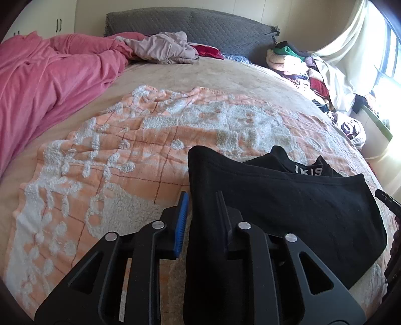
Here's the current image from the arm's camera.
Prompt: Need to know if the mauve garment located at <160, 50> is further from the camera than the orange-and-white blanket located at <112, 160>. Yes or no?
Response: yes

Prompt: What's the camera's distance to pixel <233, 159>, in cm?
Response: 24.0cm

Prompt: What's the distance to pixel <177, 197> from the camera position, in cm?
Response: 17.6cm

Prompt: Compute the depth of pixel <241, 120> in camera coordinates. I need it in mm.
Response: 333mm

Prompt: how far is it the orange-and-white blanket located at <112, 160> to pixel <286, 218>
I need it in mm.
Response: 231mm

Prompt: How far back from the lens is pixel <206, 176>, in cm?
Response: 15.5cm

